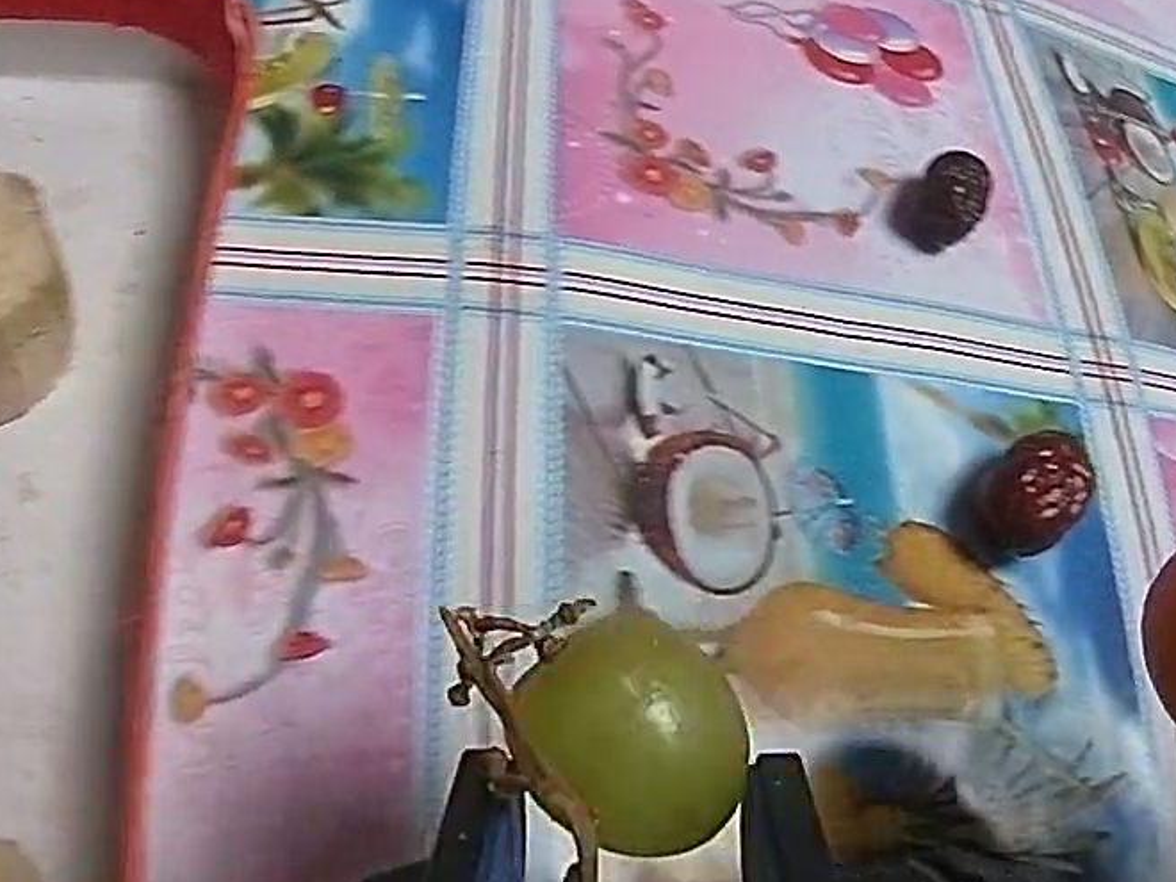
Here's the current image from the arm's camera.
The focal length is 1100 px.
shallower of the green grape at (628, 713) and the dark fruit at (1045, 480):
The green grape.
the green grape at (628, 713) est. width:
21 millimetres.
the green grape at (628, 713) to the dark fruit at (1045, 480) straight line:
127 millimetres.
